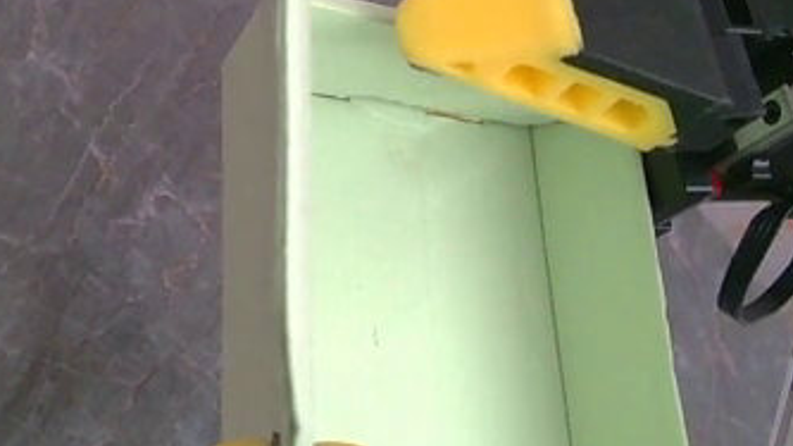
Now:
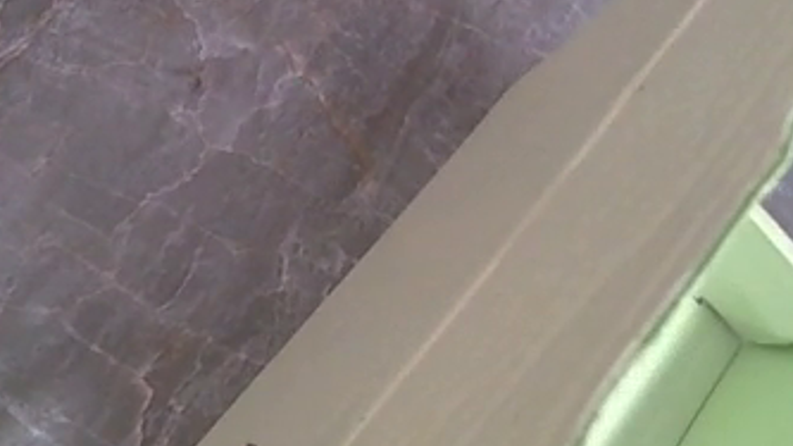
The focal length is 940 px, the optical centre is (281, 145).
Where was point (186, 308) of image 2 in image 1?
out of view
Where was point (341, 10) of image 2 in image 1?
out of view
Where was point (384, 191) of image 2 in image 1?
out of view
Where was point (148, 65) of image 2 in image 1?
out of view
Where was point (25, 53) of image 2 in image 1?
out of view
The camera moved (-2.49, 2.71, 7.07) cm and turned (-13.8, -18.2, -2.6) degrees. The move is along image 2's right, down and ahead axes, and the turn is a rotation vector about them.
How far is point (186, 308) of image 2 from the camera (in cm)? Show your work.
In image 1: out of view, so can't triangulate
Depth by eye ≈ 22.1 cm
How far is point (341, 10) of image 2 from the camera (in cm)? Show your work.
In image 1: out of view, so can't triangulate
Depth by eye ≈ 25.3 cm
